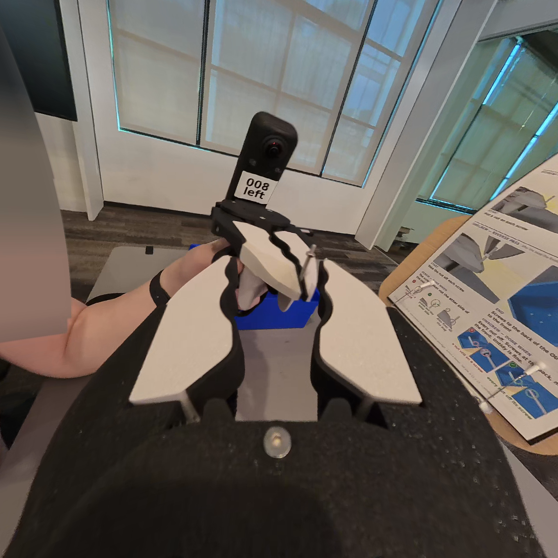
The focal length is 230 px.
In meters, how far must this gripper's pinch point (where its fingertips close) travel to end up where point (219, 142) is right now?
2.891

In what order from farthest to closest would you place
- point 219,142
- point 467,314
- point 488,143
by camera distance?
point 488,143, point 219,142, point 467,314

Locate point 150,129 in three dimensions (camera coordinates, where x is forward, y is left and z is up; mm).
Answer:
(2289, 1260, 1465)

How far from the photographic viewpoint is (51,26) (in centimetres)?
96.8

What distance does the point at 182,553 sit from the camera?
0.036 m

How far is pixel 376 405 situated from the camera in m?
0.060

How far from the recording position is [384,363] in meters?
0.069

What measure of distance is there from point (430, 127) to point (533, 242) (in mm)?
3178

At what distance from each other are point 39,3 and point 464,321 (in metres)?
1.793

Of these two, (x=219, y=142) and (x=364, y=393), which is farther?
(x=219, y=142)

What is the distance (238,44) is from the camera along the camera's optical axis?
7.087 ft

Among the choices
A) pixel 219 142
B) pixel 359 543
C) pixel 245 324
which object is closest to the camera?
pixel 359 543

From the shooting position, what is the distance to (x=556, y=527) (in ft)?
1.149

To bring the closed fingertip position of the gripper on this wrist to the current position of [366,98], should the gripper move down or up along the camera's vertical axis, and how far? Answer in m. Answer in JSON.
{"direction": "up", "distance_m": 2.118}

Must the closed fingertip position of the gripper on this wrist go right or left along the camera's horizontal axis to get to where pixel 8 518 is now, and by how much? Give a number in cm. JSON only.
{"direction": "left", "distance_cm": 27.1}

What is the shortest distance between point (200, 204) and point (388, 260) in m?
2.630

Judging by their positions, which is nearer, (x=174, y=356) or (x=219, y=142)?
(x=174, y=356)

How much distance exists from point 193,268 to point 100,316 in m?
0.190

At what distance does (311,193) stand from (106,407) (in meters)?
3.339

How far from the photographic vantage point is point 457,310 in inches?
15.73

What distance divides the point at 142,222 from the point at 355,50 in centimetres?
285.8

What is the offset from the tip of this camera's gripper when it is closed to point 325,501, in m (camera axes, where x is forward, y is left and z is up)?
(-0.102, -0.009, -0.049)

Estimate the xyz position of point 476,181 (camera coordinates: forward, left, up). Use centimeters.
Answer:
(402.4, -339.4, 167.6)

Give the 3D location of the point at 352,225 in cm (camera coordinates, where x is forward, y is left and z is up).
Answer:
(365.0, -114.9, 82.7)

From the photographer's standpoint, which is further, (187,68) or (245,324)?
(187,68)

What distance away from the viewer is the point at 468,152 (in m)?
3.629

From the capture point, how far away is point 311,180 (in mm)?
3044
